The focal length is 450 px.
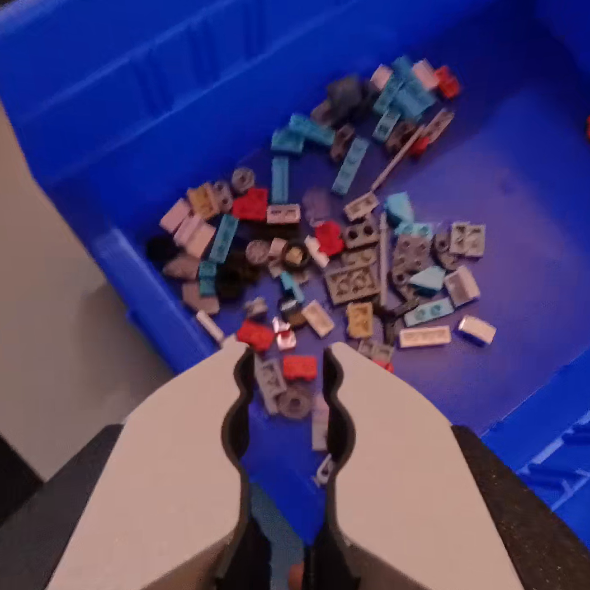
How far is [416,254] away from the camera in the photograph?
22.8cm

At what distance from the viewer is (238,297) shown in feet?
0.724

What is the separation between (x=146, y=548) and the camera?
0.206 feet

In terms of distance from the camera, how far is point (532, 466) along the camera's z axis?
0.499 ft

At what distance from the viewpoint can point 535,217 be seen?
0.809ft

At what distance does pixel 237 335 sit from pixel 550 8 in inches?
9.78

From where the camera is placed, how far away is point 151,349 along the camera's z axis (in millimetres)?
212

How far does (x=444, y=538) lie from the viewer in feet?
0.215

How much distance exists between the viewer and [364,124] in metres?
0.257

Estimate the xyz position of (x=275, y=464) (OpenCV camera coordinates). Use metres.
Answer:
(-0.007, 0.062, 0.153)

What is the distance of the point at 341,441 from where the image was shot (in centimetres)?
9.5

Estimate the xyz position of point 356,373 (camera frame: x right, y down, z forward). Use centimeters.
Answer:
(1.5, 2.1, 11.0)

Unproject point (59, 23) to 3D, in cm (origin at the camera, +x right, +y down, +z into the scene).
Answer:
(-6.9, -7.5, 14.9)

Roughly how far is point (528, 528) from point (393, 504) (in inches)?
0.86
